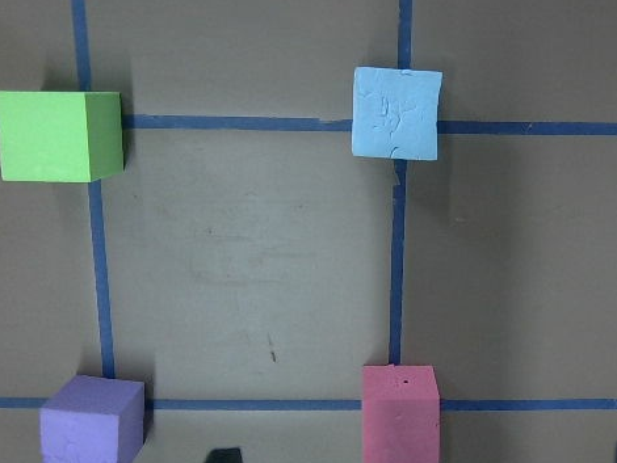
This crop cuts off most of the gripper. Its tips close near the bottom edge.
Looking down the gripper's axis, the fingertips are behind the top blue block by 26.7 centimeters.
The gap between the jaw tips and the purple cube @ (92, 420) is about 38.0 centimeters.
Seen from the wrist camera, the top blue block is offset from the fingertips by 0.2 centimeters to the left.
